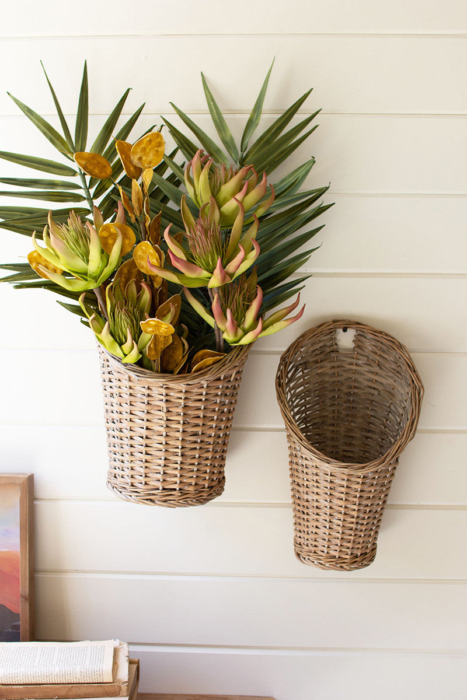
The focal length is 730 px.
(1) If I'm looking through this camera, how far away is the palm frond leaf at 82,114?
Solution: 119.4 cm.
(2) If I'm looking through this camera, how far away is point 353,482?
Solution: 116.0 cm.
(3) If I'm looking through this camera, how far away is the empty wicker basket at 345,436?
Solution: 131.6 cm.
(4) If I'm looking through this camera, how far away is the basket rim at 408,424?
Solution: 119.7 cm.
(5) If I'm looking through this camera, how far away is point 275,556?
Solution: 135.7 cm.
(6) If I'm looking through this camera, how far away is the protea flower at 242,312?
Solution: 106.8 cm.
